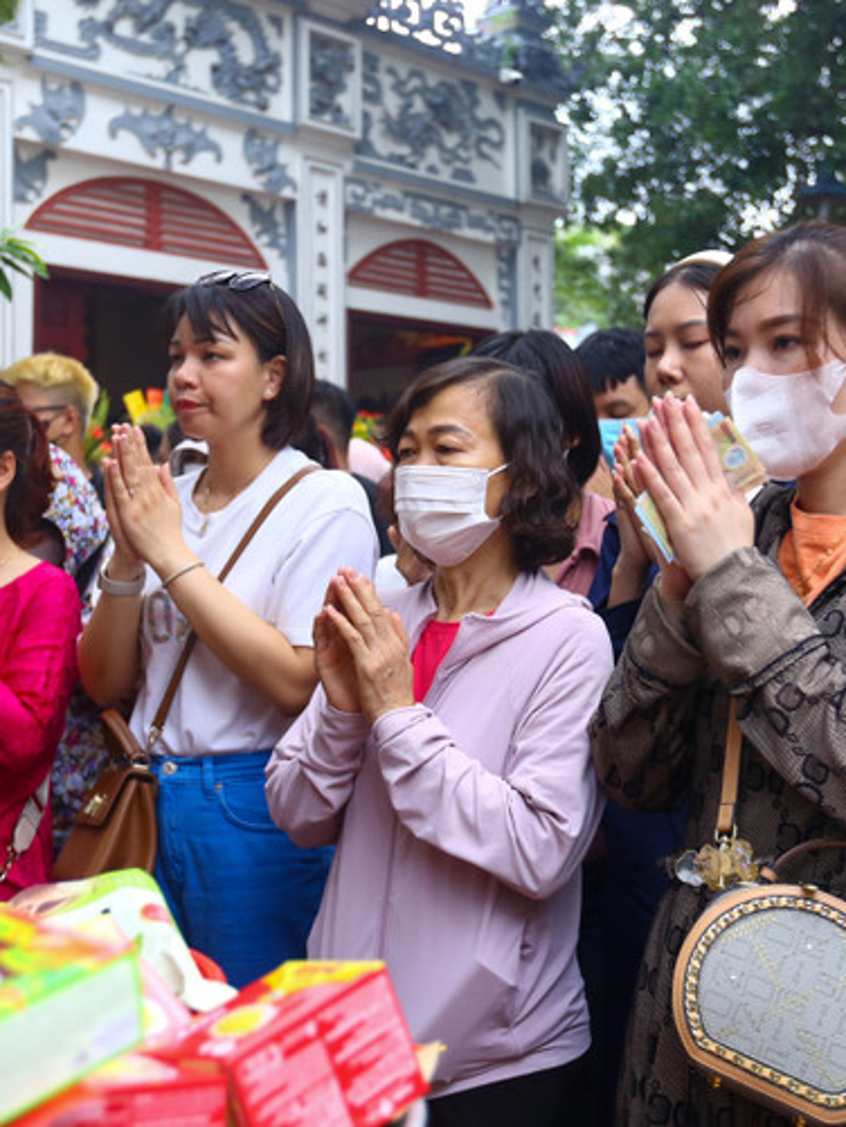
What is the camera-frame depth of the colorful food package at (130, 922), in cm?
133.1
